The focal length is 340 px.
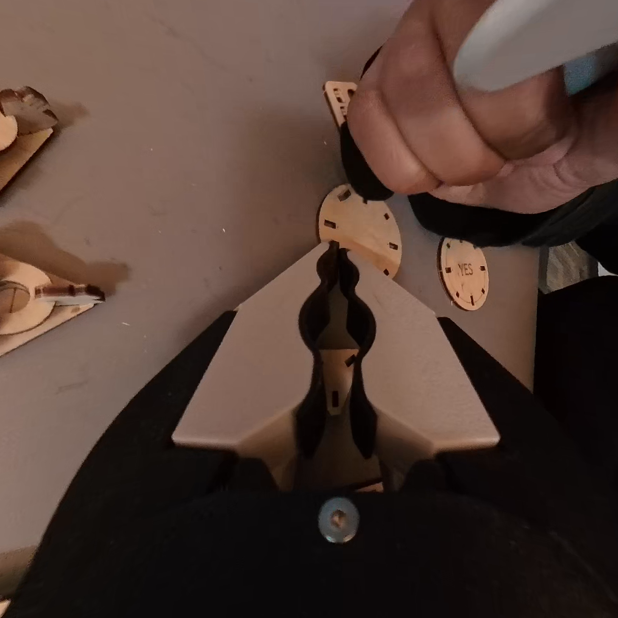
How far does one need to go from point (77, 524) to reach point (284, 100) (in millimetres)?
157

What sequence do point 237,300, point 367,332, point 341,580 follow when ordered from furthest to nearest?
point 237,300 > point 367,332 > point 341,580

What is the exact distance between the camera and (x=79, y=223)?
0.106m

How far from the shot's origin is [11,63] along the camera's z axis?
101 millimetres

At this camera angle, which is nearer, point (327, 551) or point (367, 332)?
point (327, 551)

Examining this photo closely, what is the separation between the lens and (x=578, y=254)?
2345 mm

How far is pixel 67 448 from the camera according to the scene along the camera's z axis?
10.0cm

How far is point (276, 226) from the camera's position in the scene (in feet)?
0.460

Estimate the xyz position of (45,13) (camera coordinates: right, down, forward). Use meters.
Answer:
(-0.077, -0.089, 0.106)

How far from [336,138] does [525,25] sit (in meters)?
0.136

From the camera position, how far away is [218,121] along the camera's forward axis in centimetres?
13.2

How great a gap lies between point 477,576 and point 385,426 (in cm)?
2.8

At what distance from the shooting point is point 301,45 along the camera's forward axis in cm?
15.8

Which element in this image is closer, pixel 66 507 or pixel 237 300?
pixel 66 507

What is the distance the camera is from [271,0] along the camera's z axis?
0.151 meters

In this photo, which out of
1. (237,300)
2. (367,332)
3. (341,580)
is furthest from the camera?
(237,300)

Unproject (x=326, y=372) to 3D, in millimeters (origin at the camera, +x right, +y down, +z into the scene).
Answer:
(9, 25, 143)

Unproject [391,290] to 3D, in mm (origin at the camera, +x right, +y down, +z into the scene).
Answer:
(27, -6, 104)

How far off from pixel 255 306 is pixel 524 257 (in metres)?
0.252

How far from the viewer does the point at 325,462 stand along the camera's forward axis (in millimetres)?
140

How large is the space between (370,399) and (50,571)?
0.181 ft

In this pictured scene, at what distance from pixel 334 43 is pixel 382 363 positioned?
0.581 feet
